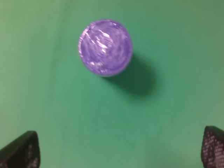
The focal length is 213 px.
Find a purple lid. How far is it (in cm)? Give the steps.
Position in the image: (105, 47)
Endpoints: (105, 19), (105, 76)
Size in pixels = 76 − 19 = 57 px
Physical size ≈ 6.5 cm
Distance = focal length × physical size ÷ size in pixels = 213 × 6.5 ÷ 57 = 24.3 cm
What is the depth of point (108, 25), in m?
0.243
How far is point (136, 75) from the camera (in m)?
0.364
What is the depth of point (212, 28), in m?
0.366
